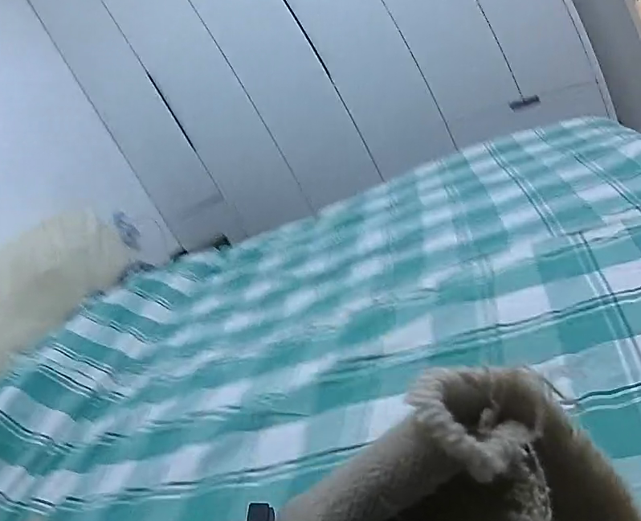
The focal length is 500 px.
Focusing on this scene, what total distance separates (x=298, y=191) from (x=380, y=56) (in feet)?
2.65

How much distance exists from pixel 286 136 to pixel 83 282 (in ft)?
3.98

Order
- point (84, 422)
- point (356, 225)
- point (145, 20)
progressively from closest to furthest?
point (84, 422) < point (356, 225) < point (145, 20)

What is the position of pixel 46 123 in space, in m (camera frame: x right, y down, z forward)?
(-1.295, -0.755, 2.123)

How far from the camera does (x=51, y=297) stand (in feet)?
5.00

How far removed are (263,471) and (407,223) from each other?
2.542ft

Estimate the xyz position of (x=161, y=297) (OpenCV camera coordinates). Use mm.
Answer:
(-495, 103, 1500)

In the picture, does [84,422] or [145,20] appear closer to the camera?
[84,422]

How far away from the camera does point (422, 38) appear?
2097mm

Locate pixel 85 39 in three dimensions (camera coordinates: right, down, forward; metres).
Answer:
(-1.211, -1.295, 2.321)

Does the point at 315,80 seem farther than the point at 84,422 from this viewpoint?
Yes

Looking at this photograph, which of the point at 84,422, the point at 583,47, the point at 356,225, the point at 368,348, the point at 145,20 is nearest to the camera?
the point at 368,348

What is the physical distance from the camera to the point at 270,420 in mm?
690

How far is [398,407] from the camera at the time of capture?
1.915 feet

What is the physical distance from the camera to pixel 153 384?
1.02 metres

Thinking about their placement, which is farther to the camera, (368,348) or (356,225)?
(356,225)

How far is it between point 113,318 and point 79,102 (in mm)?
1659

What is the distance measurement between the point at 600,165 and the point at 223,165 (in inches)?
75.37

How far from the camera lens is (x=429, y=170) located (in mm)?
1615

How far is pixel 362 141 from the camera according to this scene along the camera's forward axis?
2358 millimetres

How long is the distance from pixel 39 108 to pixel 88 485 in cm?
205.7

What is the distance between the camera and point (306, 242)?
1514mm

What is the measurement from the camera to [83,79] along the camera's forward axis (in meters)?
2.42
